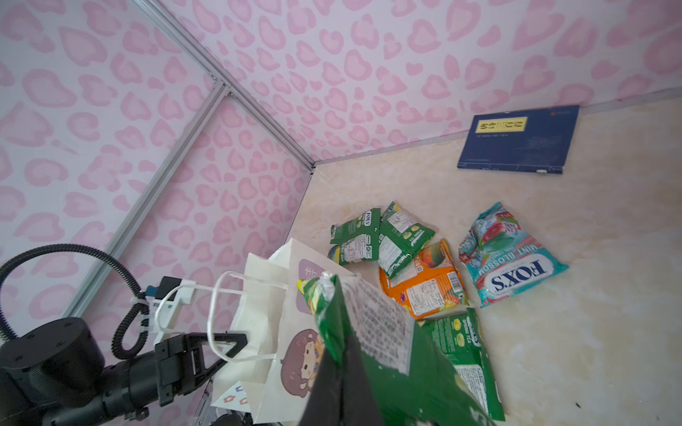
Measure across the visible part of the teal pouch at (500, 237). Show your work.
True size ≈ 14.6 cm
Edges: (487, 210), (526, 289)
Apparent size = √((526 − 487)² + (289 − 210)²) = 88 px
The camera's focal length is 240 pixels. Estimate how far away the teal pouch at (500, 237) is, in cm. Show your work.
Distance from the camera = focal length × true size / apparent size = 240 × 14.6 / 88 = 39.8 cm
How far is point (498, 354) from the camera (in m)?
0.369
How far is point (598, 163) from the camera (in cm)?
40.4
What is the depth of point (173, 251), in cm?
66.6
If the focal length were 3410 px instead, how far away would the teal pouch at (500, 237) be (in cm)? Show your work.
Distance from the camera = focal length × true size / apparent size = 3410 × 14.6 / 88 = 565.8 cm
